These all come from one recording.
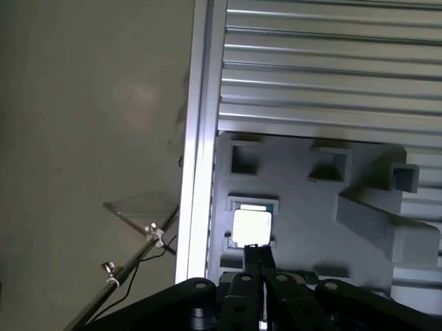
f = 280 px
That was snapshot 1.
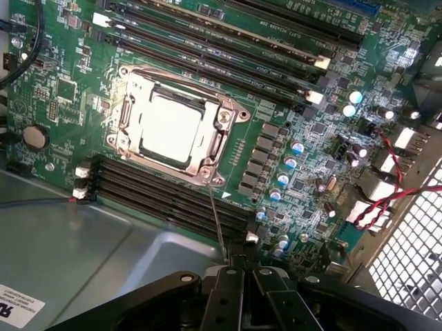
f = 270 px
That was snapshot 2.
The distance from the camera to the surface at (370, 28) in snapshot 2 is 16.9 centimetres.
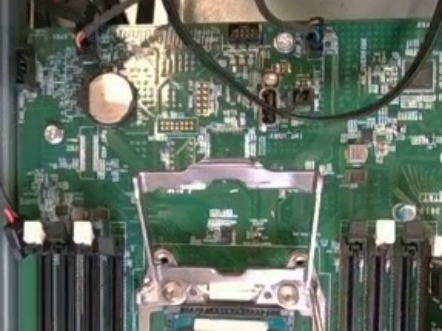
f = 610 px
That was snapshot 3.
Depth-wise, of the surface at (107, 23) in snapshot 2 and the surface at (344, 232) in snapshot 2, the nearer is the surface at (107, 23) in snapshot 2.
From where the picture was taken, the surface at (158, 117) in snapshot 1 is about 110.3 centimetres away.
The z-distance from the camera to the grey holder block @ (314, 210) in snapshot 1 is 31.6 centimetres.
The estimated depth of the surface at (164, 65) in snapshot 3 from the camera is 25.0 centimetres.
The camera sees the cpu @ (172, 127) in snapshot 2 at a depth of 20.4 centimetres.
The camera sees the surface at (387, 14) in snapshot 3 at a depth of 26.1 centimetres.
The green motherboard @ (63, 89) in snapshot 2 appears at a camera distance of 21.5 centimetres.
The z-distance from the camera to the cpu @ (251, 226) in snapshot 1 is 30.6 centimetres.
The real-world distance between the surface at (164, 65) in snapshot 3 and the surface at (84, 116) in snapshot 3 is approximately 3.9 centimetres.
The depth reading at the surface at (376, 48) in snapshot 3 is 24.7 centimetres.
